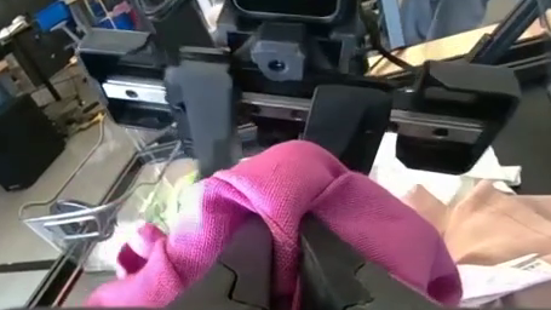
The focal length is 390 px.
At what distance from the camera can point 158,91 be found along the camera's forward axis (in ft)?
0.563

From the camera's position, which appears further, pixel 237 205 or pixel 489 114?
pixel 489 114

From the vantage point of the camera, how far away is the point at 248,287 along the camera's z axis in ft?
0.210

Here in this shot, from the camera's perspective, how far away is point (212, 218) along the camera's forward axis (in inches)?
3.82

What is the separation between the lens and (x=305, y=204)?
0.096 m

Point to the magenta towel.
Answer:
(340,227)

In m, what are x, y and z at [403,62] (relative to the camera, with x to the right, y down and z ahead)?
(0.179, -0.130, 0.567)

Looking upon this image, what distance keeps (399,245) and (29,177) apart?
380.3 centimetres

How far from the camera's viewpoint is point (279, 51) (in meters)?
0.154

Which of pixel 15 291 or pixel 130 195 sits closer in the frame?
pixel 130 195

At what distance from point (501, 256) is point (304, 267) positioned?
23.0 centimetres

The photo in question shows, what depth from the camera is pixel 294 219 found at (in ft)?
0.300

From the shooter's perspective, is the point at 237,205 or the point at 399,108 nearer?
the point at 237,205

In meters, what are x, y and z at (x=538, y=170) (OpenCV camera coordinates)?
(0.233, 0.014, 0.366)

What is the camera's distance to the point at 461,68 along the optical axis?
150mm

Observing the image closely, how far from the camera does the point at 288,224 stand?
0.090 meters

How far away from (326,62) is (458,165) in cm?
7.6

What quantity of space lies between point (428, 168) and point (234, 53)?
0.339 ft
